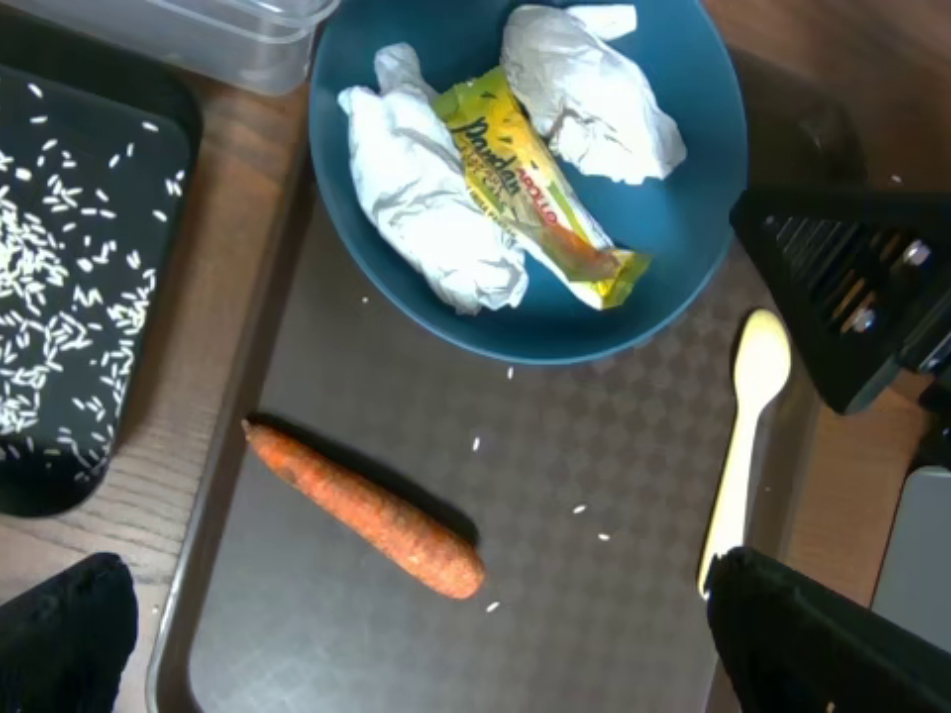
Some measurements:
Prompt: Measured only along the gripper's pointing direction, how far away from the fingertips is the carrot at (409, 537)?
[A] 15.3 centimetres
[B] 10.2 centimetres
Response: [A]

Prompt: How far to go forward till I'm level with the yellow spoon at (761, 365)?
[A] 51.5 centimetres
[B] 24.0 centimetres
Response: [B]

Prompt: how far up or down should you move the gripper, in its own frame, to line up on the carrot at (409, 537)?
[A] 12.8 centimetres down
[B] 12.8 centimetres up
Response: [A]

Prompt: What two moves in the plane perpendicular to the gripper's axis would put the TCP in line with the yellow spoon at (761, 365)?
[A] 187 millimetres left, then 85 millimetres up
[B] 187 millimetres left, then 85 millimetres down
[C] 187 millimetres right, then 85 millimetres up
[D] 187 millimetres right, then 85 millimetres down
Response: [D]

